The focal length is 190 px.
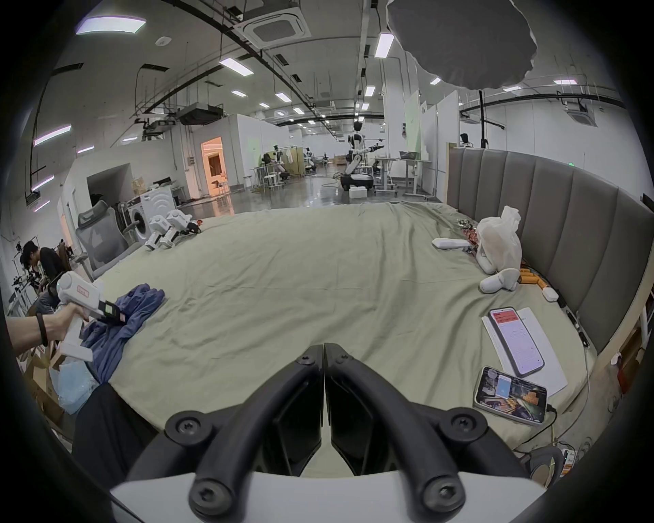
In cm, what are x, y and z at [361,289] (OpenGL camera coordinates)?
(7.6, -6.0, -41.9)

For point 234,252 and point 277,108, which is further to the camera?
point 277,108

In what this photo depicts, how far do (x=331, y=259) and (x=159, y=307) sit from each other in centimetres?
50.9

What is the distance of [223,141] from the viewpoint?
18.461ft

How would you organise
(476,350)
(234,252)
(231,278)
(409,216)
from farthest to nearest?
(409,216)
(234,252)
(231,278)
(476,350)

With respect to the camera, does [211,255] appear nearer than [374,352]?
No

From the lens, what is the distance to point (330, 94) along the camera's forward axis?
220.75 inches

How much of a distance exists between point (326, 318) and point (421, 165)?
14.038 ft

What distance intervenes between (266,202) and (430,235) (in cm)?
389.6

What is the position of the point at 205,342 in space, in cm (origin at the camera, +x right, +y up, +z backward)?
(-23.3, -15.4, -30.5)

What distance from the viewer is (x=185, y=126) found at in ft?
16.248

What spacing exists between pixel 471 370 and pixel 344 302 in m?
0.269

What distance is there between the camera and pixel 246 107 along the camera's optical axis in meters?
5.525

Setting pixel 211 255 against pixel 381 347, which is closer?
pixel 381 347

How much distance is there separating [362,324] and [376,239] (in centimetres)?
36.8

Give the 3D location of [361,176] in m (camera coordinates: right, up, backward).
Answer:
(0.724, 1.795, -3.794)

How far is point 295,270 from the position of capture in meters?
0.508

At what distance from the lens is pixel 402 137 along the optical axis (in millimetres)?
4606

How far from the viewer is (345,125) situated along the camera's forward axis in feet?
19.642

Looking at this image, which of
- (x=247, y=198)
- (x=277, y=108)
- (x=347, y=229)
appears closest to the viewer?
(x=347, y=229)

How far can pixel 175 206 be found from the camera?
2.258 metres

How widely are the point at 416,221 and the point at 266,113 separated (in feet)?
26.525

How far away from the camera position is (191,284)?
480 millimetres
